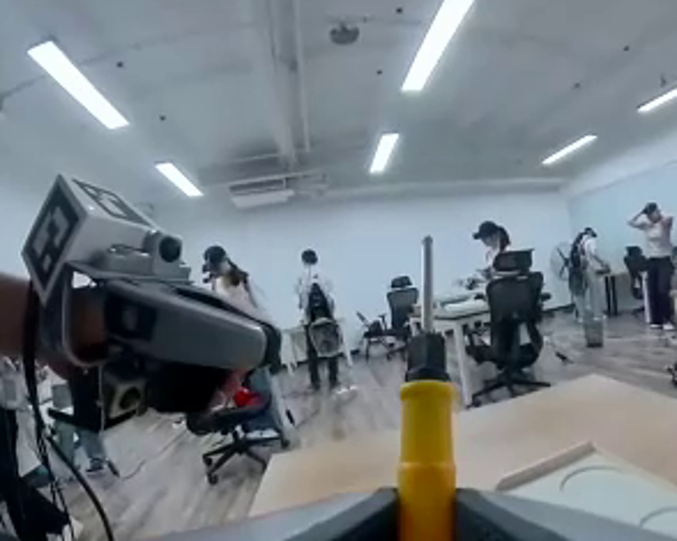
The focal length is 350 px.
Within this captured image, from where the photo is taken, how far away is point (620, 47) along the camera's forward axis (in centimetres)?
297.0

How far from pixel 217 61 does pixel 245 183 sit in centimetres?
229.3

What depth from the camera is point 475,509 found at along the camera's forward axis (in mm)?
81

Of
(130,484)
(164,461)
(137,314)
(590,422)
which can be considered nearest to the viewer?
(137,314)

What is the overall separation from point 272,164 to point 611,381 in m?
5.355

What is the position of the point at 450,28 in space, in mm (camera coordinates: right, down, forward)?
(704, -1754, 2191)

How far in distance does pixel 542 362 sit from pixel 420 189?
138.75 inches

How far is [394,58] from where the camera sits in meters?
3.539

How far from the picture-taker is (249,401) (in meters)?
2.371

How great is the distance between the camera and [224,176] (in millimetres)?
5340

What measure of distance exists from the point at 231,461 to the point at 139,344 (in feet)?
8.995

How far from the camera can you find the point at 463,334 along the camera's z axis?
271.4 cm

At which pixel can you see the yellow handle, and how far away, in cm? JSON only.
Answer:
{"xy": [427, 526], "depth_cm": 9.1}

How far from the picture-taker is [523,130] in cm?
514.3

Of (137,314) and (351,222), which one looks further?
(351,222)

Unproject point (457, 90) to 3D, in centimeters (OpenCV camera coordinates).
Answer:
(142.0, -236.0, 413.0)

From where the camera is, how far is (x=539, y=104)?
4.369 meters

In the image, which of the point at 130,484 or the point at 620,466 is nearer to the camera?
the point at 620,466
